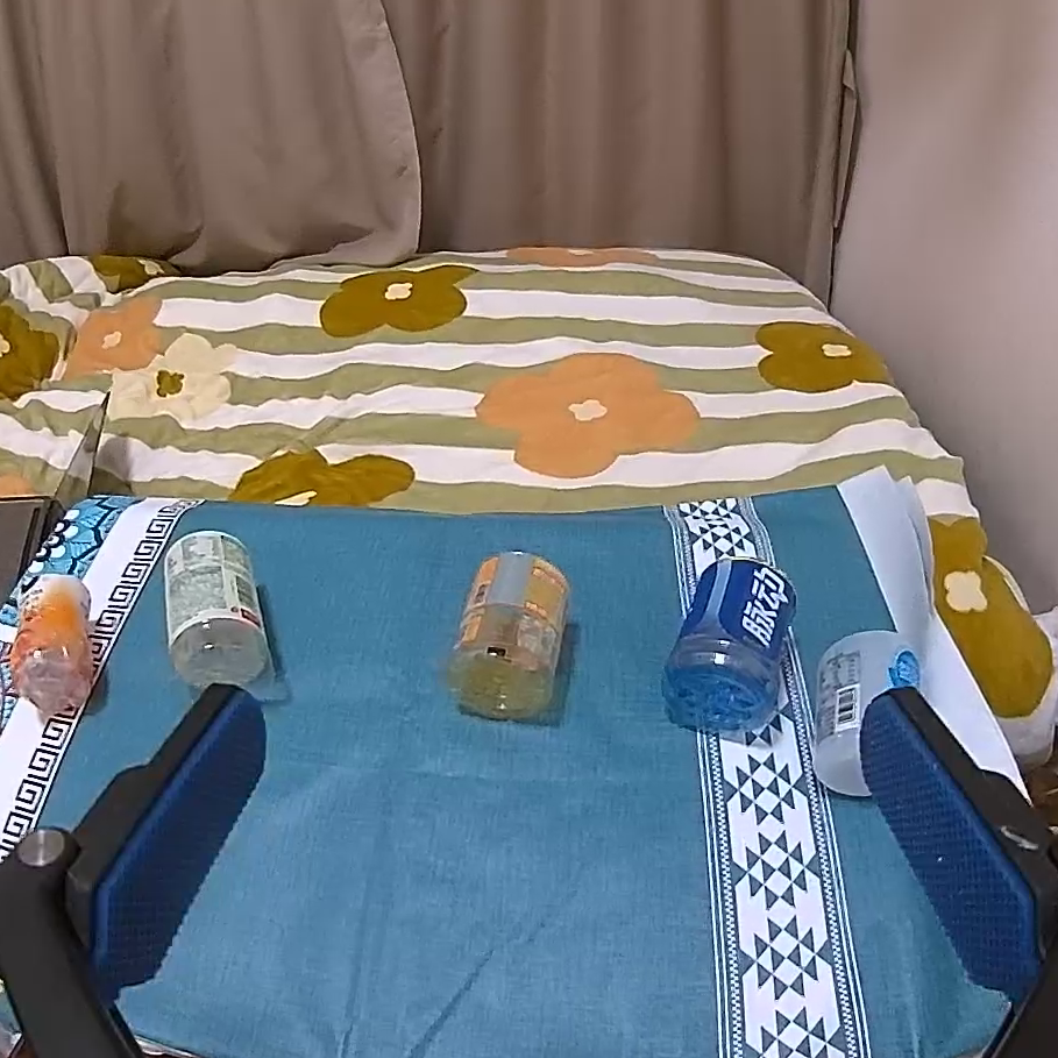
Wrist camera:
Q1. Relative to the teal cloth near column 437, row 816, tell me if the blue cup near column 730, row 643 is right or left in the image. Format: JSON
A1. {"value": "right"}

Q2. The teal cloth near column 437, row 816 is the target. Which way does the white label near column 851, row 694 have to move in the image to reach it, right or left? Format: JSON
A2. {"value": "left"}

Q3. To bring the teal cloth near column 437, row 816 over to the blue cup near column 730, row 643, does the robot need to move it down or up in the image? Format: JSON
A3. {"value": "up"}

